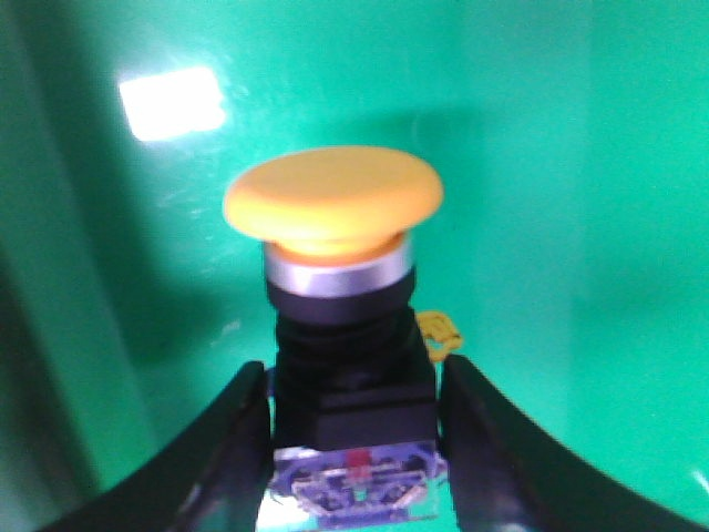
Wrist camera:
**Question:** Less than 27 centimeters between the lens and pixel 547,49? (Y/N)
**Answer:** Y

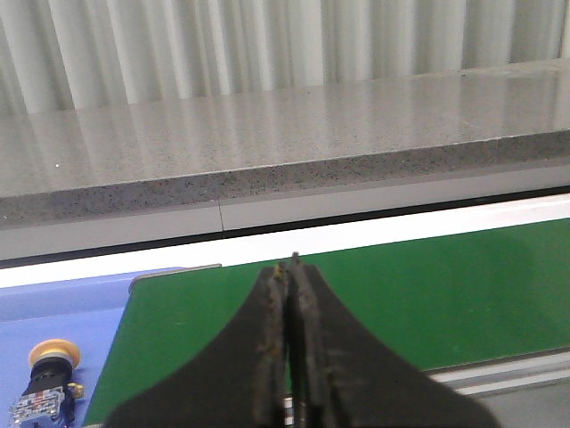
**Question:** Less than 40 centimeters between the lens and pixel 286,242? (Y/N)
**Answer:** N

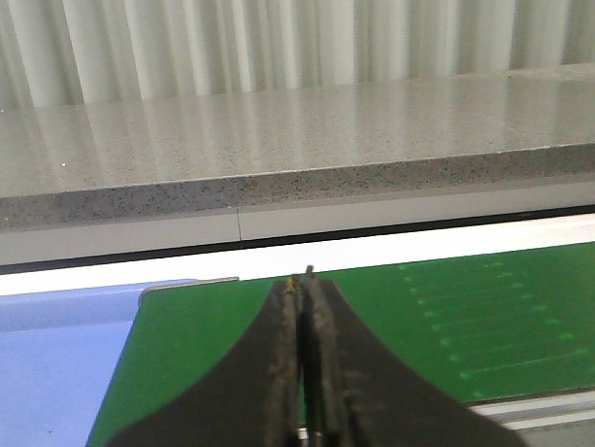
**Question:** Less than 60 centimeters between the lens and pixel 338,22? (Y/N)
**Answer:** N

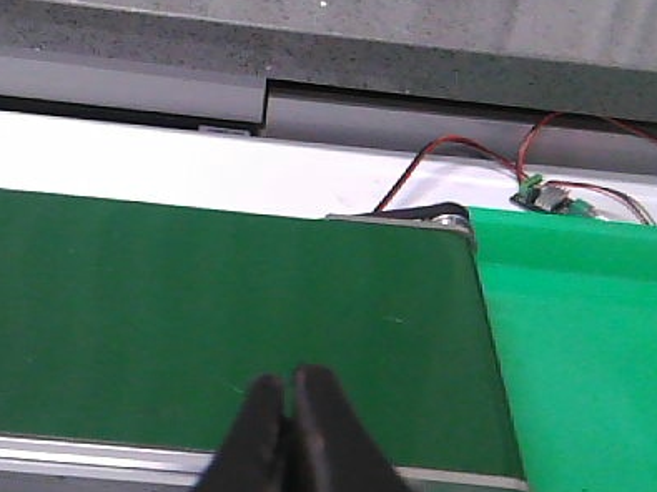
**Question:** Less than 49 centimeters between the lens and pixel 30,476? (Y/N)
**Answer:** Y

